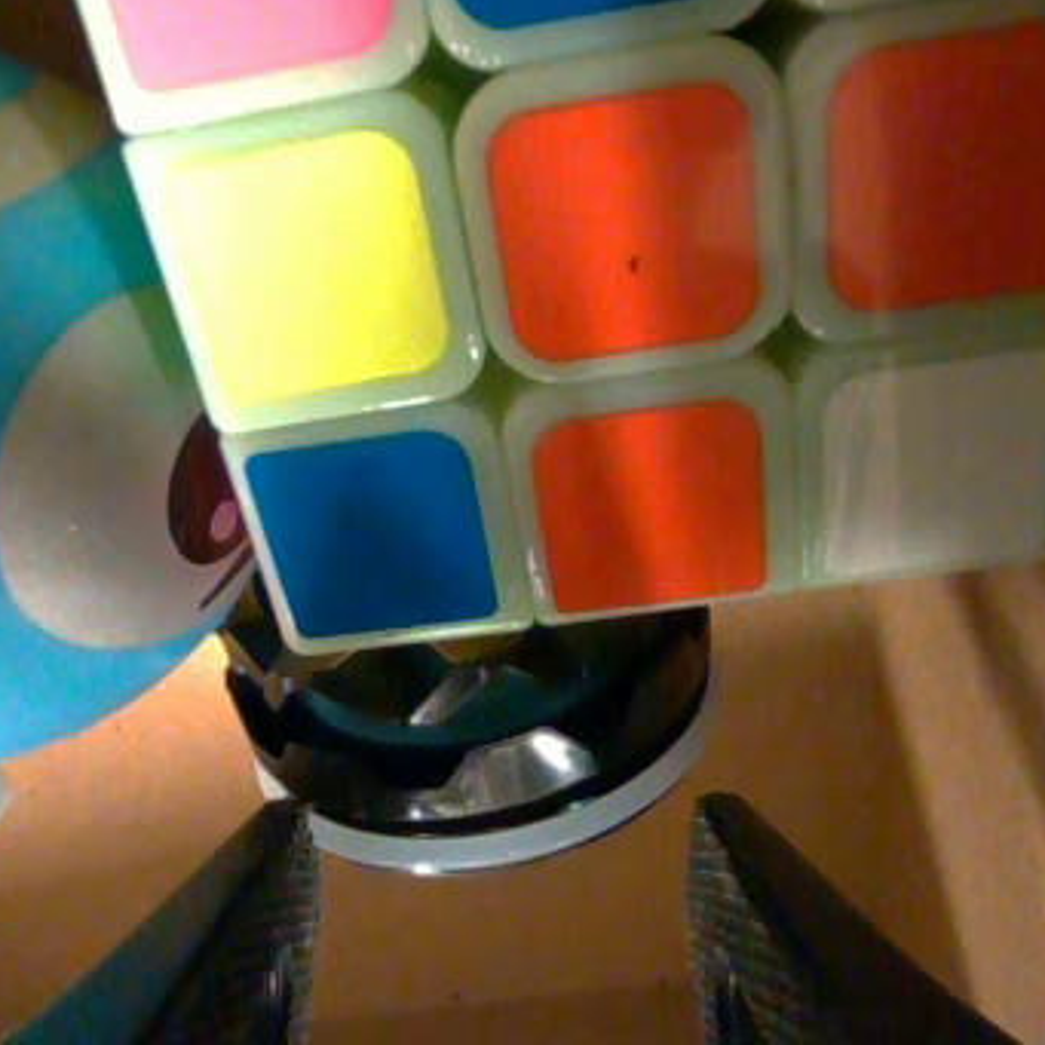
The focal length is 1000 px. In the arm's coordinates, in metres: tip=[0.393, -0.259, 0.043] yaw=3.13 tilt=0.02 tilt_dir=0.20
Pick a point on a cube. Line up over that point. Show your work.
Cube: at (301, 212)
Spot straight below the gripper: (504, 818)
Gap right in the image ≈ -0.013 m
Gap up in the image ≈ 0.061 m
Image right, in the arm's axes = (cos(yaw), sin(yaw)) = (cos(3.13), sin(3.13)) = (-1.000, 0.012)
Image up, in the arm's axes = (-sin(yaw), cos(yaw)) = (-0.012, -1.000)
Move = gap right · image right + gap up · image up = -0.013 · (-1.000, 0.012) + 0.061 · (-0.012, -1.000) = (0.012, -0.061) m
Target = tip + move = (0.393, -0.259) + (0.012, -0.061) = (0.405, -0.320) m
Length of the move = √(0.012² + (-0.061)²) = 0.062 m
Lined up already (within 0.02 m)? 0.062 ≥ 0.02, so no
